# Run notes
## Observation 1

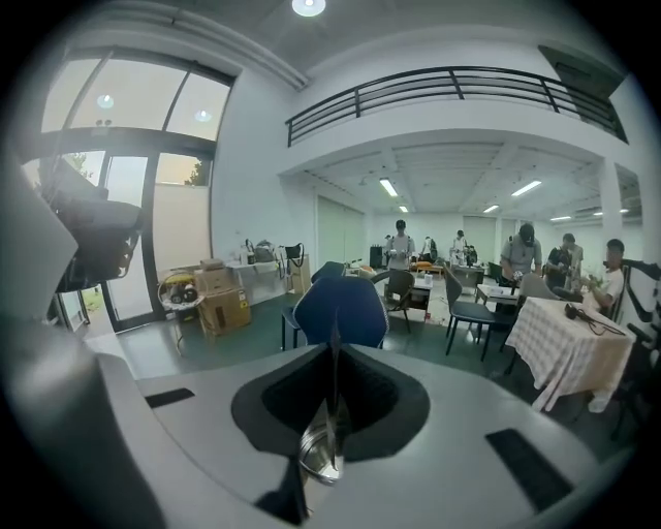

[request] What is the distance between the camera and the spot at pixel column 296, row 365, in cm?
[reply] 7.6 cm
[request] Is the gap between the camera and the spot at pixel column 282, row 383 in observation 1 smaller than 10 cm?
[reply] yes
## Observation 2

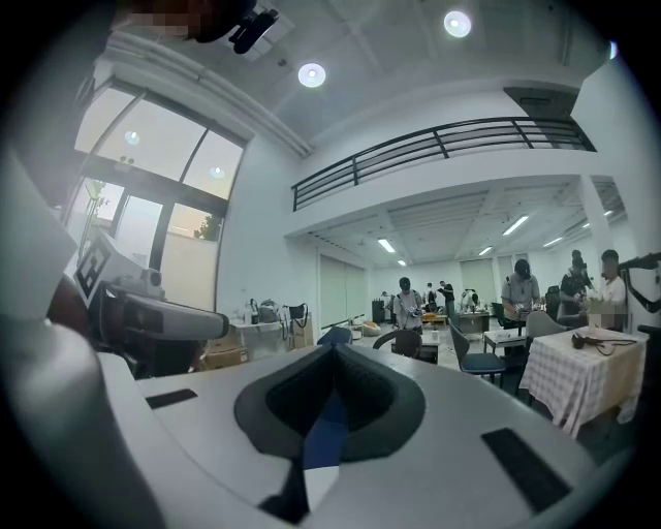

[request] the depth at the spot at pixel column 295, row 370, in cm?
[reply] 7.1 cm
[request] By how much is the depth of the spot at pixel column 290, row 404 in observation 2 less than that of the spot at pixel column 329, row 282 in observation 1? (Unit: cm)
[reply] 62.7 cm
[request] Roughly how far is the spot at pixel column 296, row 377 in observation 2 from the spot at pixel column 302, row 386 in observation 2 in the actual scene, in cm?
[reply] 0.9 cm
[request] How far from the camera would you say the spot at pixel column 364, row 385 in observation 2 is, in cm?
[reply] 7.5 cm
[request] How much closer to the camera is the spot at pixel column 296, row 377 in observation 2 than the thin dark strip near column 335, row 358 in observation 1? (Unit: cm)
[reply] 2.9 cm
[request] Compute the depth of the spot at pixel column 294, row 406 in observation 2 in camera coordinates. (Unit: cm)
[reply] 6.6 cm
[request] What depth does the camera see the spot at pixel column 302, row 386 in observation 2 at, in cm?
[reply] 7.1 cm
